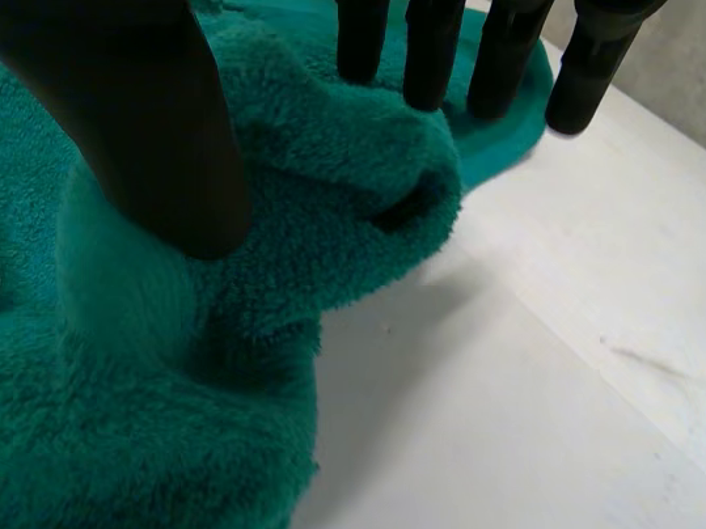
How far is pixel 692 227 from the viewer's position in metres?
0.398

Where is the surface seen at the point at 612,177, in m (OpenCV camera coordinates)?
(0.202, -0.068, 0.404)

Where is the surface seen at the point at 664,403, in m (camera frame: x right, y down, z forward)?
(0.139, 0.062, 0.231)

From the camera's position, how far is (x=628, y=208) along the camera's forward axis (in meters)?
0.370

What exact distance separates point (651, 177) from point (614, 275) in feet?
0.674

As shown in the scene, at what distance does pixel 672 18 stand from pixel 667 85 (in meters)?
0.076

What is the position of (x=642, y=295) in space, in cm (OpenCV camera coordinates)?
(16.2, 1.7, 28.9)

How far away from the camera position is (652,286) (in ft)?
0.990

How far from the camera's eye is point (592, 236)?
1.041 ft

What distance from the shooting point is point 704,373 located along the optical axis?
0.258 m

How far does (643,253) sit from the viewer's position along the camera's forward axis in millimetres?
329

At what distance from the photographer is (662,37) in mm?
623

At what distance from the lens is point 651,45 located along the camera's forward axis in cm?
63.2

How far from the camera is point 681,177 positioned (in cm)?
48.6
